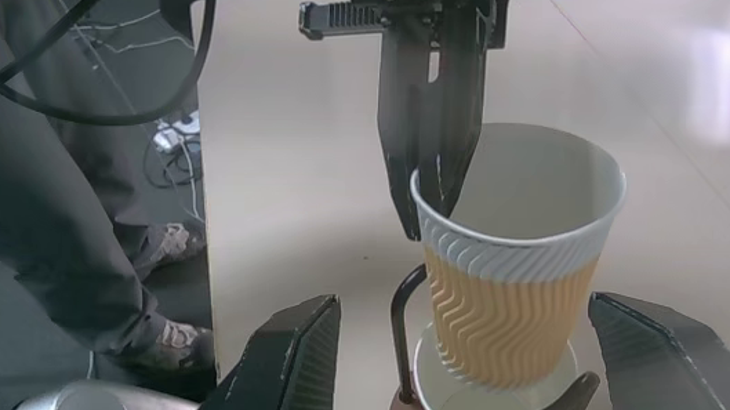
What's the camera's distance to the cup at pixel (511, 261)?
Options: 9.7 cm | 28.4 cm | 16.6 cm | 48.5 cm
16.6 cm
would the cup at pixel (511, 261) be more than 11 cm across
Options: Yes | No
No
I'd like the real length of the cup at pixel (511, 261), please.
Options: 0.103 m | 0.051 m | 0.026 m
0.103 m
